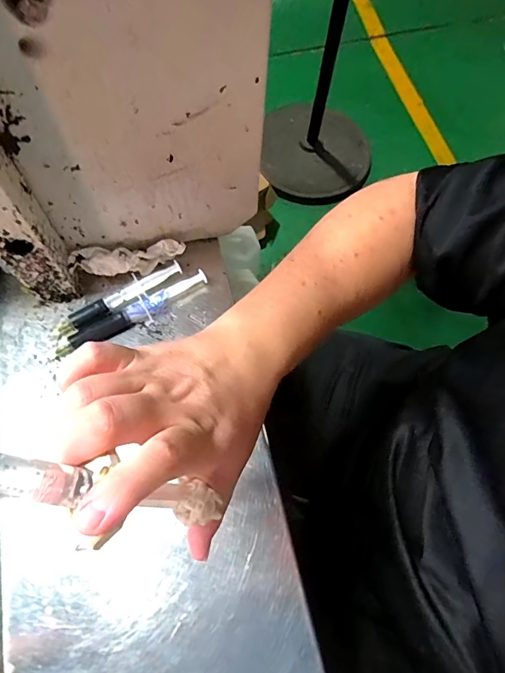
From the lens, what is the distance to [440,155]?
6.899 feet

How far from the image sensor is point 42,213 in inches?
15.25

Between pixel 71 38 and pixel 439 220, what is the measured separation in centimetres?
26.8

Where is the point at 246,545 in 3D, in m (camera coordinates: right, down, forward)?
(-0.005, 0.179, 0.368)

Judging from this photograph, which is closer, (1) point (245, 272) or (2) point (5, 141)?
(2) point (5, 141)

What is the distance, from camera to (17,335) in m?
0.435

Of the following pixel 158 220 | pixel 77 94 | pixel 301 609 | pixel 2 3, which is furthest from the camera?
pixel 158 220

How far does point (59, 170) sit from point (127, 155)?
56mm

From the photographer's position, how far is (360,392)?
0.592 metres

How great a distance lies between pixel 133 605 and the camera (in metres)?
0.349

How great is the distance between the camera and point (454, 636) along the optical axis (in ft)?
1.035

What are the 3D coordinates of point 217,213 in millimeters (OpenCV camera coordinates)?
(-37, -128, 447)

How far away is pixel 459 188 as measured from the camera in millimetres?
307

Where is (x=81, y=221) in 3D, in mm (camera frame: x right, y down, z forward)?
(-163, -109, 411)

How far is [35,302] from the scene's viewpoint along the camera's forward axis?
44.8 centimetres

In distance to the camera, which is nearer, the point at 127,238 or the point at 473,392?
the point at 473,392

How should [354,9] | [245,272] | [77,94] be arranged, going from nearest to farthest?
[77,94] < [245,272] < [354,9]

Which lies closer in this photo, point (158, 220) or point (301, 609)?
point (301, 609)

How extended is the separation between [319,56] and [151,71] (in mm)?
2081

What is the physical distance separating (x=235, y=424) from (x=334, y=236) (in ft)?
0.527

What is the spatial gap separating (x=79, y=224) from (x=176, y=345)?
8.71 inches

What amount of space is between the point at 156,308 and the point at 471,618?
367mm

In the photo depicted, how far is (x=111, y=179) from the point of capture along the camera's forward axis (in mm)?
371
